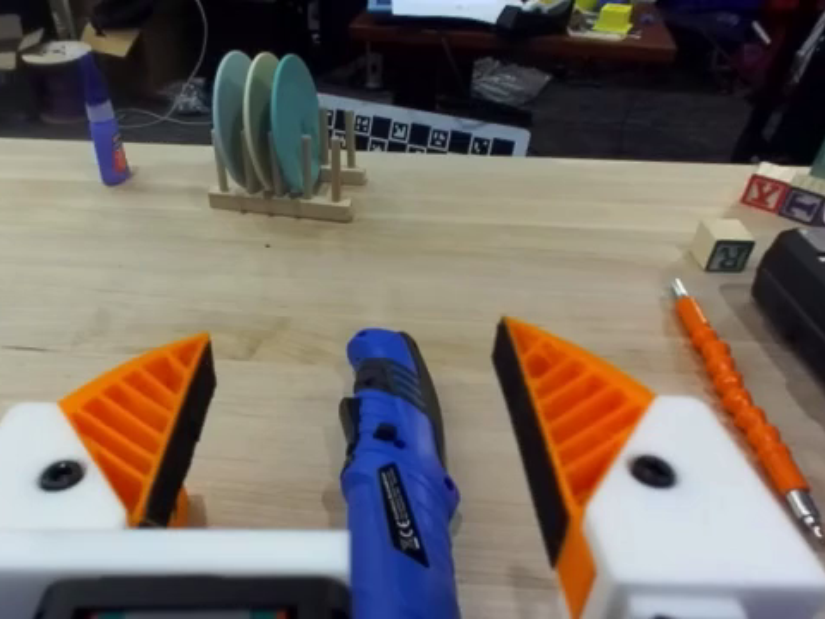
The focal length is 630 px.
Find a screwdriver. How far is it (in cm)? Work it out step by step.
Location: (394, 456)
Edge pixels: (341, 473), (447, 473)
Size in the image = 447 - 341 = 106 px
True size ≈ 5.1 cm
Distance = focal length × true size / size in the image = 630 × 5.1 / 106 = 30.3 cm
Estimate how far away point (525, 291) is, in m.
0.468
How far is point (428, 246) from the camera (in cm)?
51.5
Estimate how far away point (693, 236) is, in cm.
52.9
